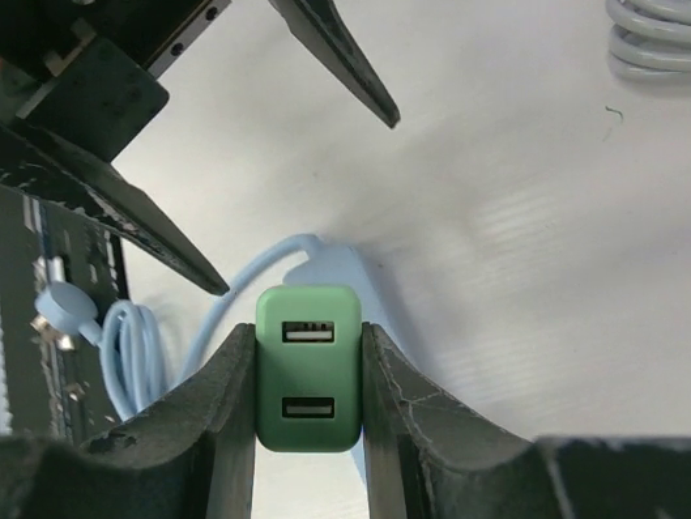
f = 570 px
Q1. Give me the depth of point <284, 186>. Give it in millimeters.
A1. About 343 millimeters

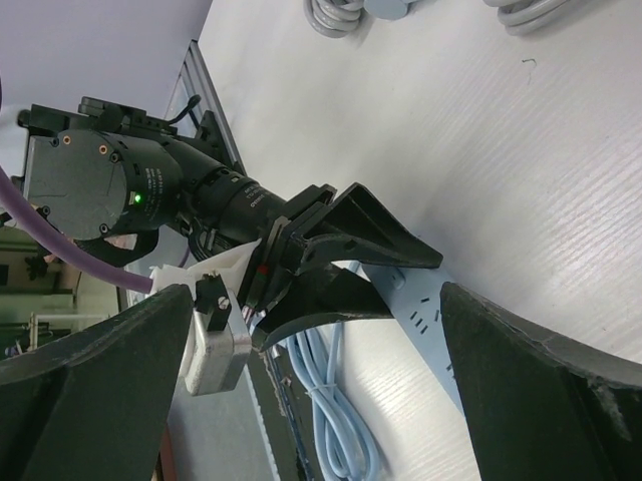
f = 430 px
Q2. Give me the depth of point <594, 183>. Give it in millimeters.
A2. About 236 millimeters

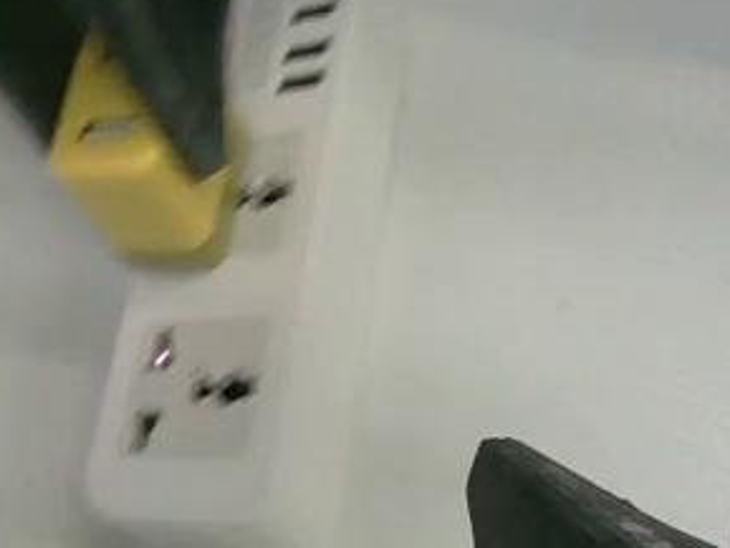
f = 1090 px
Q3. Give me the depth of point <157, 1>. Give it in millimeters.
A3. About 197 millimeters

